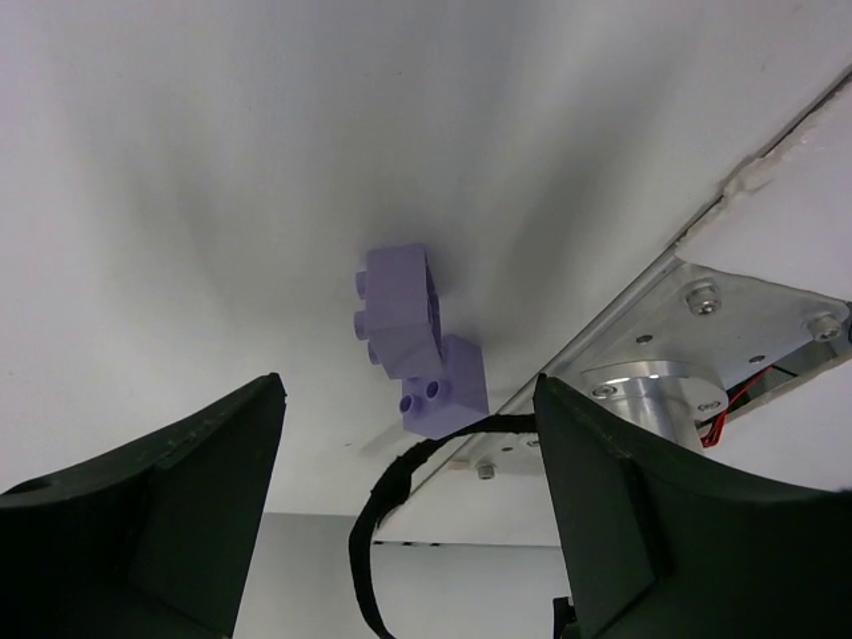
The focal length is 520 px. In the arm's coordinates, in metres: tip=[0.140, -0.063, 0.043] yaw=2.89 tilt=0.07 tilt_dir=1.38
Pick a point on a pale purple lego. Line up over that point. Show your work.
Pale purple lego: pixel (439, 405)
Spot straight below the gripper: (408, 338)
Gap right in the image ≈ 0.010 m
Gap up in the image ≈ -0.052 m
Image right, in the arm's axes = (cos(yaw), sin(yaw)) = (cos(2.89), sin(2.89)) = (-0.969, 0.249)
Image up, in the arm's axes = (-sin(yaw), cos(yaw)) = (-0.249, -0.969)
Move = gap right · image right + gap up · image up = 0.010 · (-0.969, 0.249) + (-0.052) · (-0.249, -0.969) = (0.003, 0.053) m
Goal = tip + move = (0.140, -0.063) + (0.003, 0.053) = (0.143, -0.010) m
Length of the move = √(0.003² + 0.053²) = 0.053 m
Lined up to begin with (within 0.02 m)? 0.053 ≥ 0.02, so no
